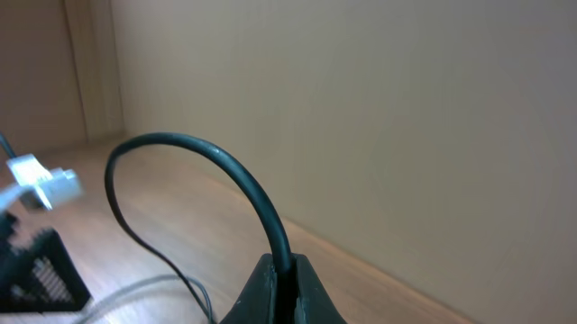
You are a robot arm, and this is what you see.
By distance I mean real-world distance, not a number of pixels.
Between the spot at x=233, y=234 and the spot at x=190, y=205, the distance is 14 cm.
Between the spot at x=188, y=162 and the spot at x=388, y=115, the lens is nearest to the spot at x=388, y=115.
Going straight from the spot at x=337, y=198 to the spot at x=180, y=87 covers 47 cm.
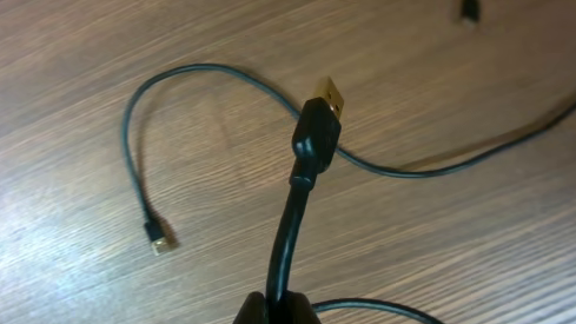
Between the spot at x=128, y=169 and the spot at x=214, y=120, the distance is 9 cm.
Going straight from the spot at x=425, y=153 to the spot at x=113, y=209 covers 29 cm.
